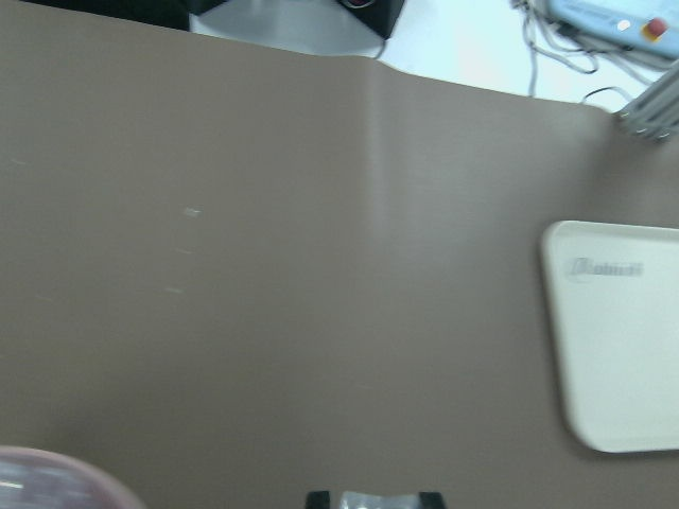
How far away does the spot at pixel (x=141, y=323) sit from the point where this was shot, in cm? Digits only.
38.0
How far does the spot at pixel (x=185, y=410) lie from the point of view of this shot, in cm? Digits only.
36.3
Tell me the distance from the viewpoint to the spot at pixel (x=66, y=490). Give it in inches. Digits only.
10.6
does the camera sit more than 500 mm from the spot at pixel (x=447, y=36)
Yep
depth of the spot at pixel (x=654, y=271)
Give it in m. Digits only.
0.511
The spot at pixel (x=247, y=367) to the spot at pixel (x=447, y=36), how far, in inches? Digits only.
23.0
